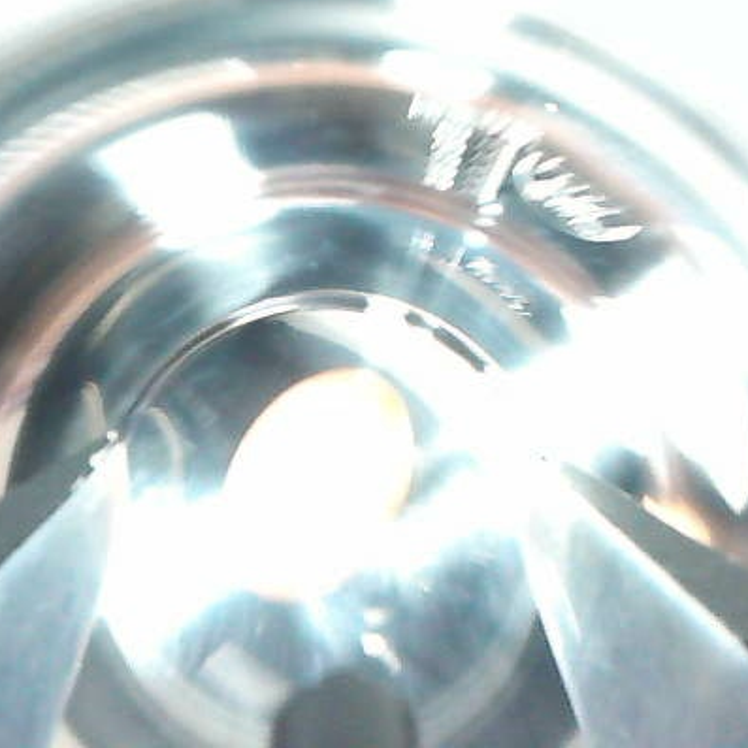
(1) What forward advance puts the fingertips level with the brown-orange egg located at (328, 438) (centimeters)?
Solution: 11.6
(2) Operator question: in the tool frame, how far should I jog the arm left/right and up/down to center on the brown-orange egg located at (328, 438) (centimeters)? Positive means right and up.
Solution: (-0.1, -6.6)
